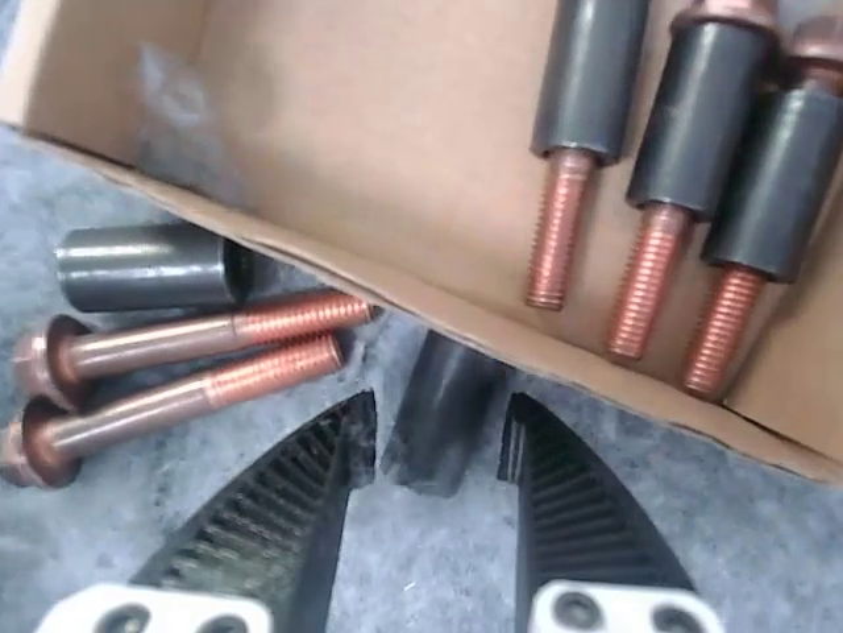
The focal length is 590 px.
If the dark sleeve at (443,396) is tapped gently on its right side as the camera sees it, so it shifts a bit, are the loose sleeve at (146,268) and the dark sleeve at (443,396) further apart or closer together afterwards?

closer together

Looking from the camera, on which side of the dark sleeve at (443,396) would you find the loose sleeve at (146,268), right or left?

left

